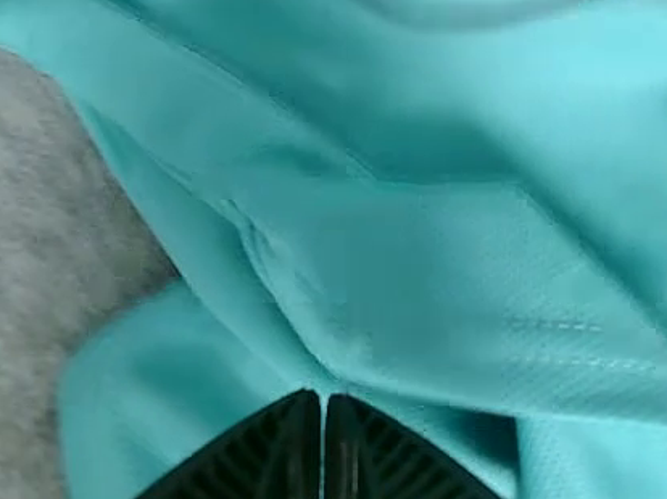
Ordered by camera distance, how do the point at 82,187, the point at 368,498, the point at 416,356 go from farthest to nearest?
the point at 82,187, the point at 416,356, the point at 368,498

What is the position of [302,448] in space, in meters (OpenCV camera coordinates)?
(-0.005, 0.031, 0.113)

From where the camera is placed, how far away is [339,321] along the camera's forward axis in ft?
0.447

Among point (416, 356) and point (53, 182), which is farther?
point (53, 182)

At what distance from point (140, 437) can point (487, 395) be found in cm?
6.9

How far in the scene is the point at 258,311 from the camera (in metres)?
0.144

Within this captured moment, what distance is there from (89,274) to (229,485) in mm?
87

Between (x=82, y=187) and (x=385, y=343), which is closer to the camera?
(x=385, y=343)

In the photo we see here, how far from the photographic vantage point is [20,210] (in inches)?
6.90

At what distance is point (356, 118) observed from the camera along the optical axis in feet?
0.512

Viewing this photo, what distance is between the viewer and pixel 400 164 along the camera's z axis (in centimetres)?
15.4

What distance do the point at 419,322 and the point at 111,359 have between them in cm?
6.6

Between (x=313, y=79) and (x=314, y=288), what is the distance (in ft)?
0.158

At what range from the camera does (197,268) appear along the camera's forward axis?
150mm

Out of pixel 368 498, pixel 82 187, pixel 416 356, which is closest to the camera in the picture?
pixel 368 498

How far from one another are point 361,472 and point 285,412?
0.018 m

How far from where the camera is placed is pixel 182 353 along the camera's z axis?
15.1 cm

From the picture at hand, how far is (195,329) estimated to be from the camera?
0.498 feet

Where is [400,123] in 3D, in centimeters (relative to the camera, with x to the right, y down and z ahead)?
(1.4, -2.7, 15.5)

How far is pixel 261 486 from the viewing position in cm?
10.1

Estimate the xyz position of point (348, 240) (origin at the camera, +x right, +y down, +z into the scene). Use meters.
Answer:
(0.003, -0.002, 0.139)

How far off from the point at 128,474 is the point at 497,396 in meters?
0.076
